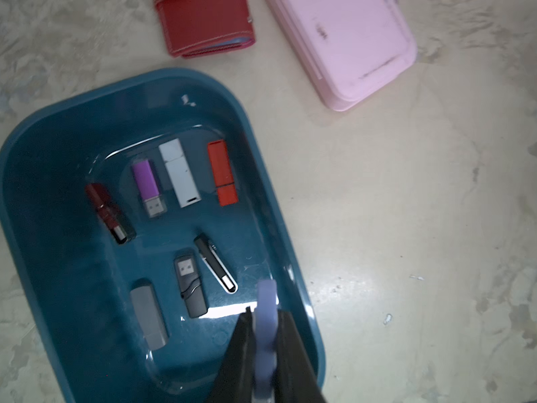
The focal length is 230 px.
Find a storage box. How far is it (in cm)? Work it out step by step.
Location: (41, 210)
Endpoints: (26, 298), (281, 213)
Span in pixels = sqrt((281 - 26)^2 + (298 - 213)^2) = 269 px
Actual span ≈ 16.7 cm
Distance = focal length * actual span / span in pixels = 230 * 16.7 / 269 = 14.3 cm
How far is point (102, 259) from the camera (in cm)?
19.8
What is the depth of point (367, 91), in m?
0.193
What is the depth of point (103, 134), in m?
0.192
